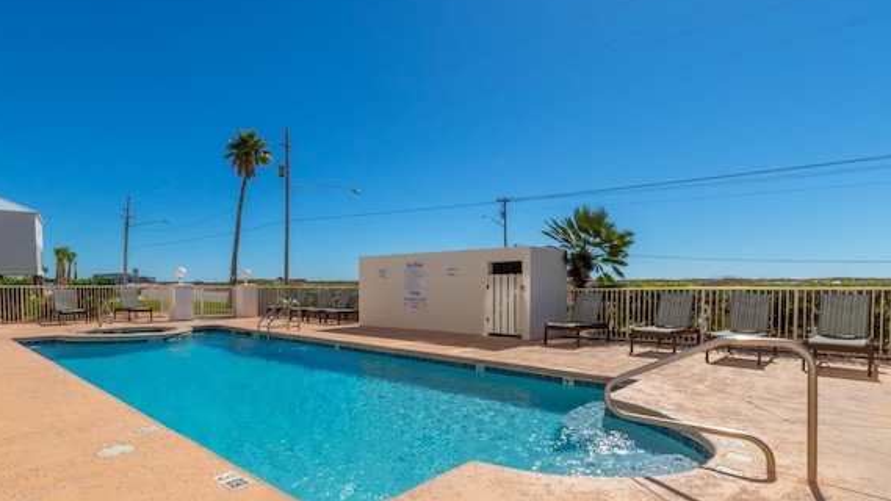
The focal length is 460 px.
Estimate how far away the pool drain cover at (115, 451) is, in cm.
318.2
